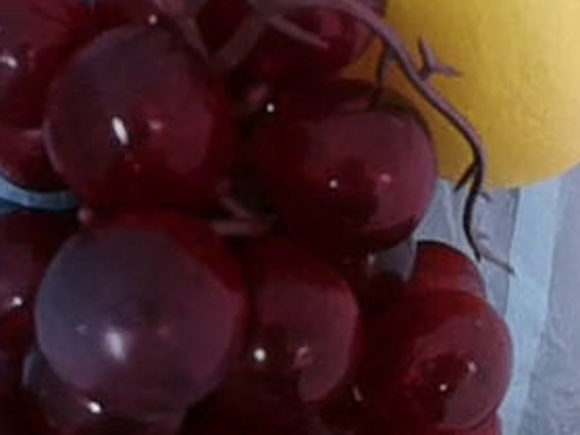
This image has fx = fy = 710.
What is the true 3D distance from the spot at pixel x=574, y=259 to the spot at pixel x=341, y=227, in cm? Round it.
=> 11cm.
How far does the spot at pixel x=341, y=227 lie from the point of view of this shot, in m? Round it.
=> 0.08m.
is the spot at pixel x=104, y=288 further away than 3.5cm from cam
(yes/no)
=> Yes.
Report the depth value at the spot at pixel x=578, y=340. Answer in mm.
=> 169mm.
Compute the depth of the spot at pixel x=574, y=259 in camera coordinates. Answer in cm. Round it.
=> 17cm.
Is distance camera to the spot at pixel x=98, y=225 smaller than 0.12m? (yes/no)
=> Yes.
